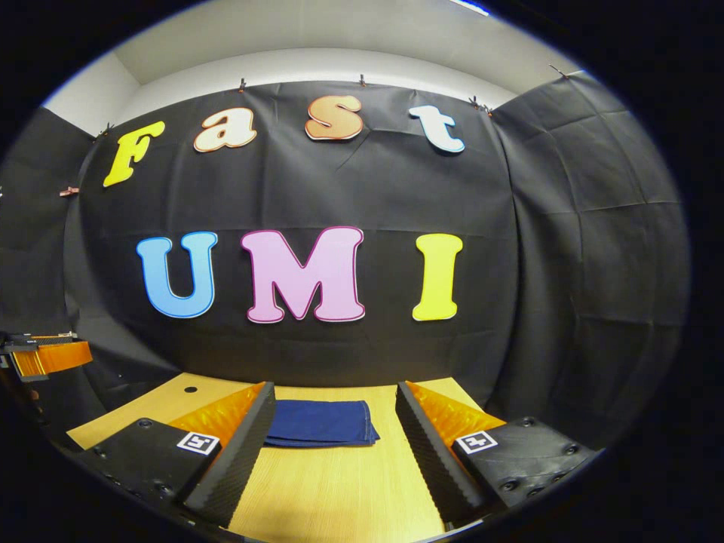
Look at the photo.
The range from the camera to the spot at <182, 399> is 54.3 cm.
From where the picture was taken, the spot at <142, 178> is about 53.4 cm away.
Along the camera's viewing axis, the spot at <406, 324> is 73.9 cm out.
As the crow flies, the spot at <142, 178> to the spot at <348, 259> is 83.5 cm.
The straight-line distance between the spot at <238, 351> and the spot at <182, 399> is 31.3 cm.
